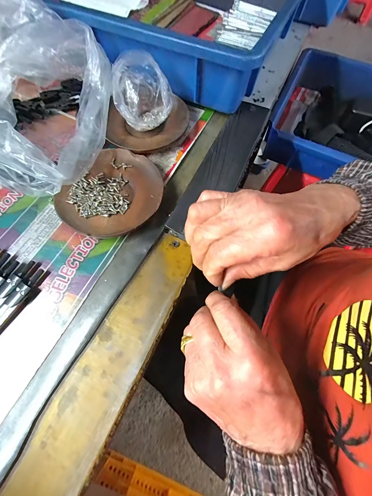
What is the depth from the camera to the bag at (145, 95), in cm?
27.8
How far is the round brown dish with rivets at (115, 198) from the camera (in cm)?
25.1
